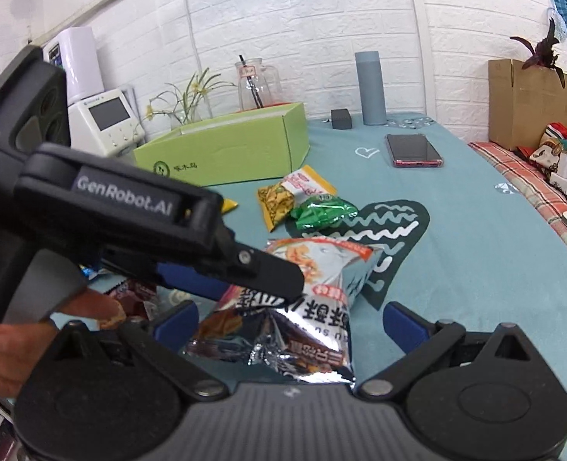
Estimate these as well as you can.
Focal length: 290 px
Input: How much further from the lens than the spot at (245,162) is the spot at (360,49)?
[a] 10.2in
[b] 18.9in
Output: [a] 10.2in
Input: Which is closer: the spot at (354,267), the spot at (111,43)?
[a] the spot at (111,43)
[b] the spot at (354,267)
Output: [b] the spot at (354,267)
Input: I want to know how far the spot at (505,252) is from the camera.
[a] 3.8in
[b] 7.6in
Output: [b] 7.6in
Input: Which of the spot at (257,77) and the spot at (211,326) is at the greater distance from the camera?
[a] the spot at (257,77)
[b] the spot at (211,326)
Output: [a] the spot at (257,77)
Input: Between the spot at (360,49) and the spot at (257,77), how far is it?
[a] 7.1in
[b] 4.2in
[c] 11.8in
Output: [c] 11.8in
Input: how far the spot at (245,162) from the spot at (211,326)
[a] 5.9in
[b] 12.3in
Output: [b] 12.3in
